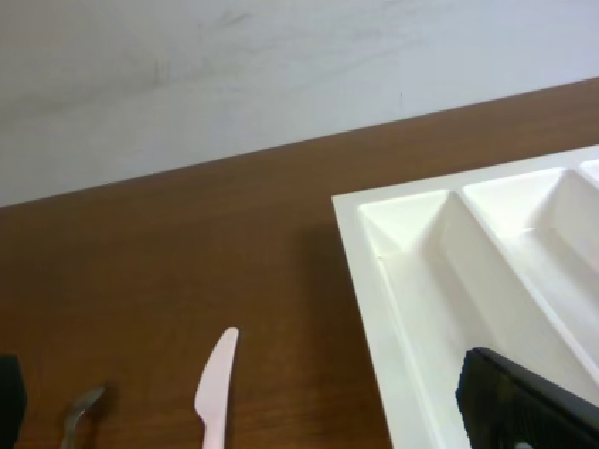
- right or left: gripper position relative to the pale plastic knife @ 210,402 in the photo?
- Right.
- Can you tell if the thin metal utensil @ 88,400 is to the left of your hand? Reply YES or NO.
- YES.
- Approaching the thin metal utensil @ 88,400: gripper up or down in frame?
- Down.
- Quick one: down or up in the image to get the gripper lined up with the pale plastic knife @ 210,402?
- Down.
